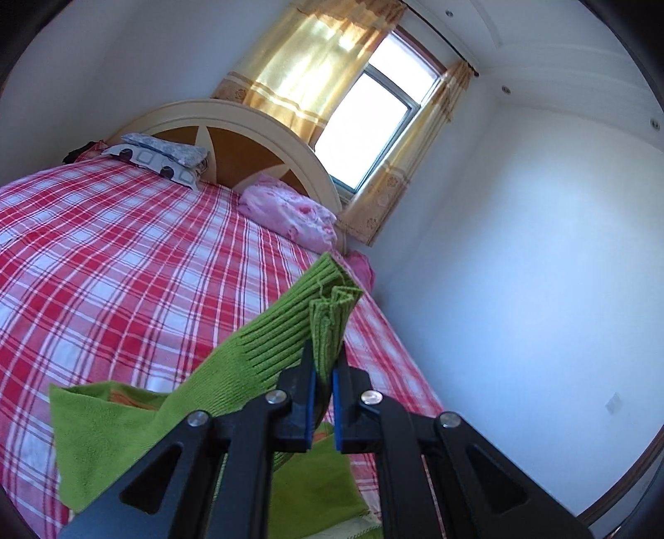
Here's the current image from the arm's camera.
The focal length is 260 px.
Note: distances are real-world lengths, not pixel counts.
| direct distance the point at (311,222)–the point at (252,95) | 0.9 meters |
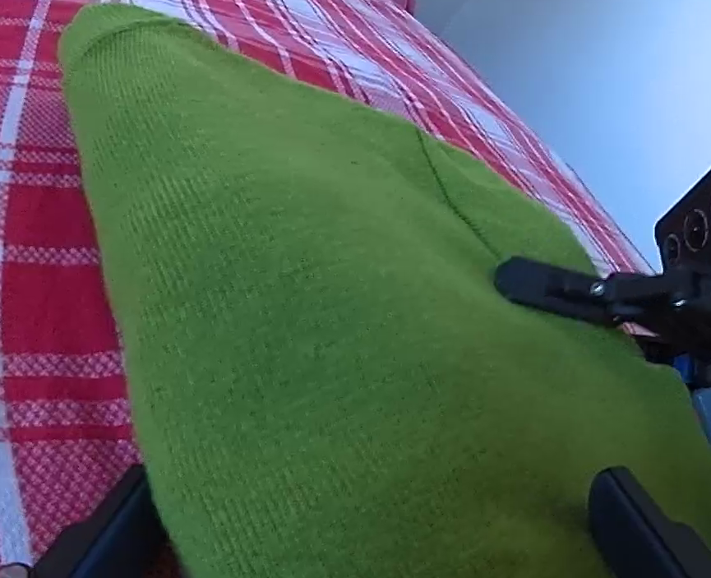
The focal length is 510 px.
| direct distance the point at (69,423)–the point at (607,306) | 0.2 meters |
